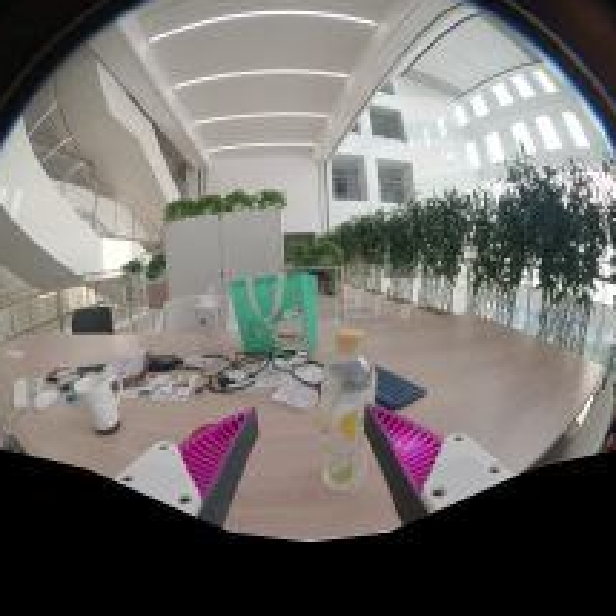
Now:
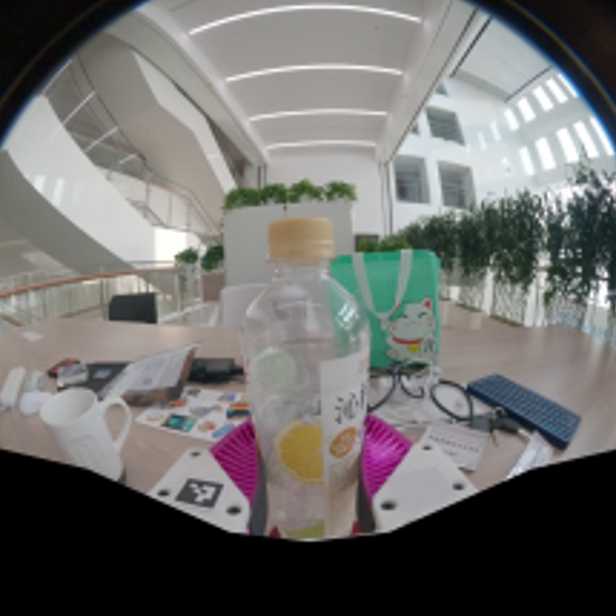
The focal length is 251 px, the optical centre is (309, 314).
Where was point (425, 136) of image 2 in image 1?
[366, 134]
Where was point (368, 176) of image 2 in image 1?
[306, 175]
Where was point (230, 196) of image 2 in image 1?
[171, 207]
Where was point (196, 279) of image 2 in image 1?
[141, 288]
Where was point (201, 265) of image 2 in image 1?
[146, 274]
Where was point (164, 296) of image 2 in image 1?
[112, 305]
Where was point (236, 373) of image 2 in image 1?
[177, 363]
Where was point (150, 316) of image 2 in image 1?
[107, 327]
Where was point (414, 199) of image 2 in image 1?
[352, 196]
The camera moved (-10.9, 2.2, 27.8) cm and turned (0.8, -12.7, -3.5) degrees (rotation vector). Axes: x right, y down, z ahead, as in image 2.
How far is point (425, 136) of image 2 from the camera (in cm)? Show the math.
In image 1: (366, 134)
Lens distortion: too large to triangulate
Estimated depth ≈ 541.8 cm
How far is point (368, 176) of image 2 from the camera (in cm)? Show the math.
In image 1: (306, 175)
Lens distortion: too large to triangulate
Estimated depth ≈ 728.8 cm
